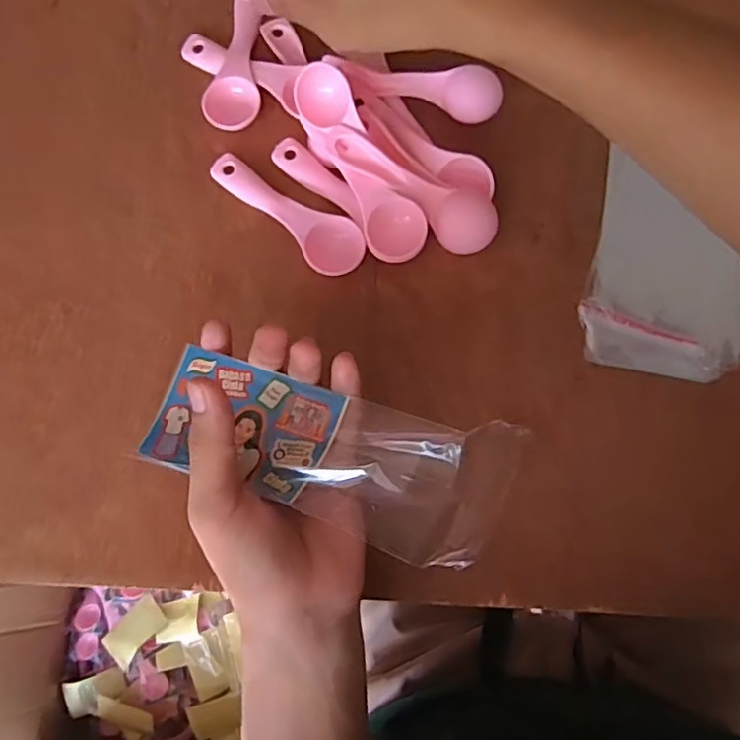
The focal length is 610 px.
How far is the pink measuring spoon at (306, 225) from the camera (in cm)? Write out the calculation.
Edge pixels: (225, 154), (354, 270)
True span across the line of sight ≈ 10.8 cm
Span in the image = √((354 − 225)² + (270 − 154)²) = 173 px
Distance = focal length × true span / span in the image = 610 × 10.8 / 173 = 38.1 cm
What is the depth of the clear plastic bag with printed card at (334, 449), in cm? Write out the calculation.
Edge pixels: (155, 416), (503, 503)
True span across the line of sight ≈ 16.7 cm
Span in the image = √((503 − 155)² + (503 − 416)²) = 359 px
Distance = focal length × true span / span in the image = 610 × 16.7 / 359 = 28.4 cm
